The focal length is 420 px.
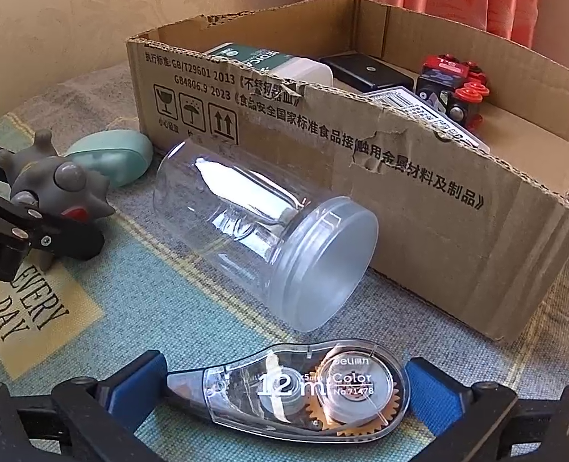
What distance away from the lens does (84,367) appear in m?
0.15

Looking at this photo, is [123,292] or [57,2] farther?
[57,2]

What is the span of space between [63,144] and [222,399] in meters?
0.25

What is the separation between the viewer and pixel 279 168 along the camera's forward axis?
0.19 metres

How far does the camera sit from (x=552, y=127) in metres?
0.30

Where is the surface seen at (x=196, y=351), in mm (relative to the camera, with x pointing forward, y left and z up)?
(162, 35, -48)

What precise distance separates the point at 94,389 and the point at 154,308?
86 millimetres

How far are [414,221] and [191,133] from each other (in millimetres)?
132

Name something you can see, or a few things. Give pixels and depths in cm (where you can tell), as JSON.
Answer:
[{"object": "black case", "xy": [360, 71], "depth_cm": 32.5}, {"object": "cardboard box", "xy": [443, 212], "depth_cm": 14.5}, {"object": "clear plastic jar", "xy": [264, 227]}, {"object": "clear correction tape dispenser", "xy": [300, 392]}]

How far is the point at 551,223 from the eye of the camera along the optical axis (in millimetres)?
117

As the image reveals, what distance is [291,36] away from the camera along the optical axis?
1.081 ft

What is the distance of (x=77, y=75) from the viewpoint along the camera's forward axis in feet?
1.29

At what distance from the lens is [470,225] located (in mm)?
140

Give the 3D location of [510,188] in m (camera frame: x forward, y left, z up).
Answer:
(0.122, -0.073, 0.015)

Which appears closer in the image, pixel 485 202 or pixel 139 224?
pixel 485 202

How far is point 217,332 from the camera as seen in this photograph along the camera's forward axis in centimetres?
16.9

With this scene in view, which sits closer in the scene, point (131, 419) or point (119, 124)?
point (131, 419)

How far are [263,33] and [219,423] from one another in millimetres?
282
